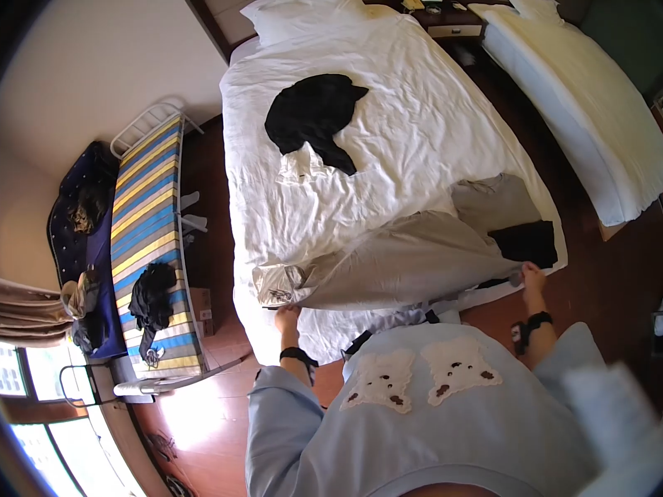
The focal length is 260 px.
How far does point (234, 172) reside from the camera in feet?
3.239

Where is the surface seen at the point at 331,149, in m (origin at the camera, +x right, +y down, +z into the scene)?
(-0.006, -0.368, 0.900)

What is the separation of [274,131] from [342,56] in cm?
57.3

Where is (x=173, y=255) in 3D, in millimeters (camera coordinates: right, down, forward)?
(-863, 42, 1187)

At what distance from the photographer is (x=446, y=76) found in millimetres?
886

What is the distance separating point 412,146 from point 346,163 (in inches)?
10.22

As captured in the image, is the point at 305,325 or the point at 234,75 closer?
the point at 305,325

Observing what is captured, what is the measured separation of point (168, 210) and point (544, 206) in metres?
1.805

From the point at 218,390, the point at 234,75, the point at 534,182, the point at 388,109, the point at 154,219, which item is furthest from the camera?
the point at 218,390

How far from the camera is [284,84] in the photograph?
3.370 ft

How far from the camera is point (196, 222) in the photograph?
151.2 cm

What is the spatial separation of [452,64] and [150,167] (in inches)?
74.96

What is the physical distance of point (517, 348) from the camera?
1.256 feet

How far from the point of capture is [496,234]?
1.094 meters

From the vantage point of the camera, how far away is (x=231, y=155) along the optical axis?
1.019 m

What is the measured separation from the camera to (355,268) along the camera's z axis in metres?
0.660

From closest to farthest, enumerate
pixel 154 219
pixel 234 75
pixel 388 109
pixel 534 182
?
pixel 534 182 < pixel 388 109 < pixel 234 75 < pixel 154 219

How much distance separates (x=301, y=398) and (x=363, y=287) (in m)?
0.353

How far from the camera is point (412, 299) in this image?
2.017ft

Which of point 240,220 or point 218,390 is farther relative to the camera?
point 218,390

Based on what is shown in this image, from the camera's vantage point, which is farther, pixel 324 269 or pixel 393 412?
pixel 324 269

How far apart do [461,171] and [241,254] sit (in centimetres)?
85.0

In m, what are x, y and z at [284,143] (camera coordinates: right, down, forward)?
(-0.197, -0.419, 0.951)
